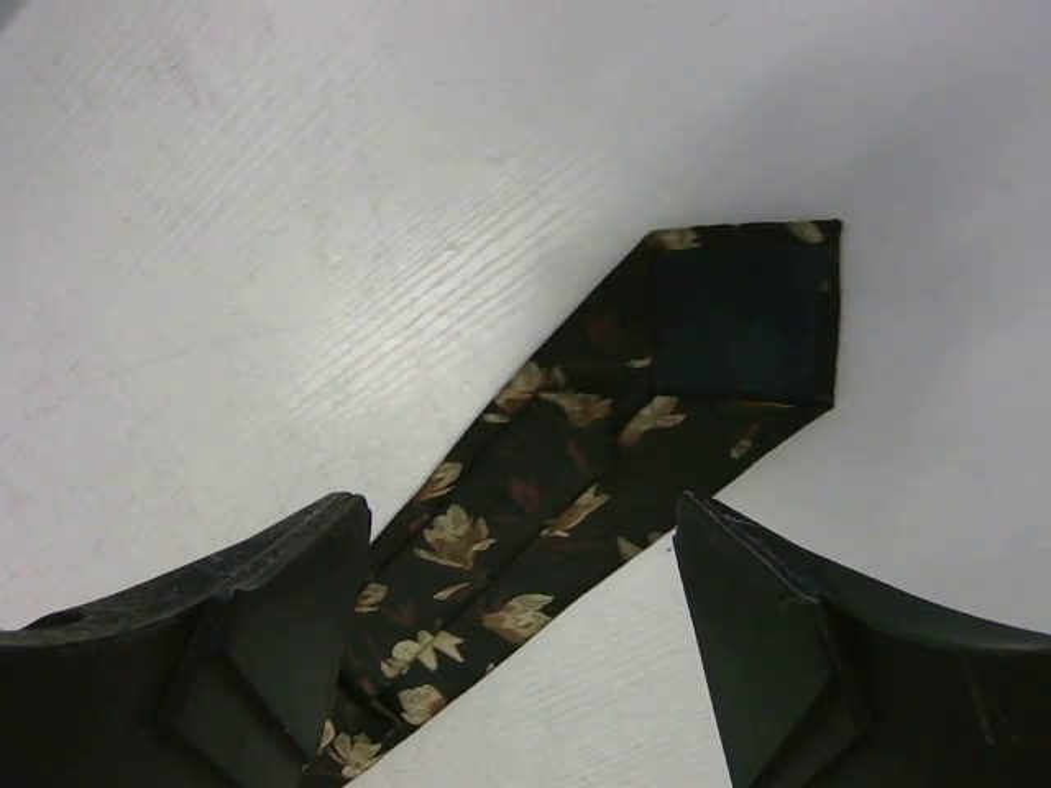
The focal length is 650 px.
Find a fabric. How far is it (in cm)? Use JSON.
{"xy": [695, 360], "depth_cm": 20.7}
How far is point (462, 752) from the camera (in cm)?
27.2
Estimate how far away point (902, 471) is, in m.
0.210
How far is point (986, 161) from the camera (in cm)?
18.2
